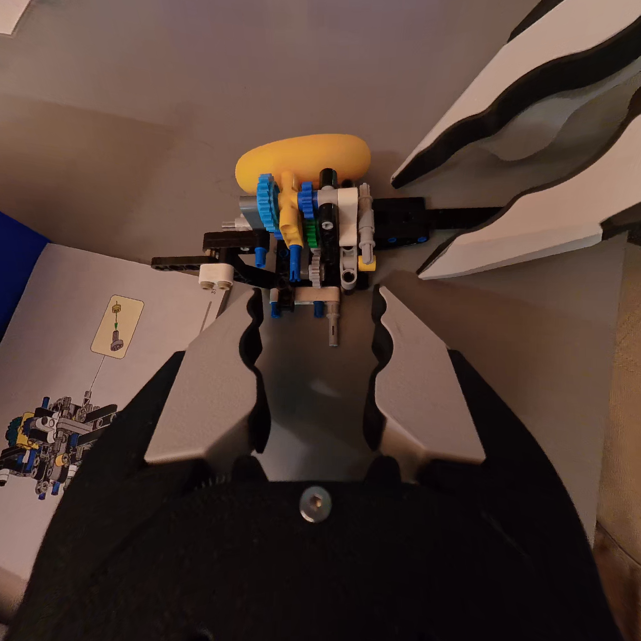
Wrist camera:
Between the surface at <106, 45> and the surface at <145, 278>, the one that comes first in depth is the surface at <145, 278>.
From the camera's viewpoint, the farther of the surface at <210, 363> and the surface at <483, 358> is the surface at <483, 358>.
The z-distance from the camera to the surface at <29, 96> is 21 centimetres.
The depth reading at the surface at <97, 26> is 22 centimetres.
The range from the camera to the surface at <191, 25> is 21 centimetres.
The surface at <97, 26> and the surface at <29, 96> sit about 8 centimetres from each other.
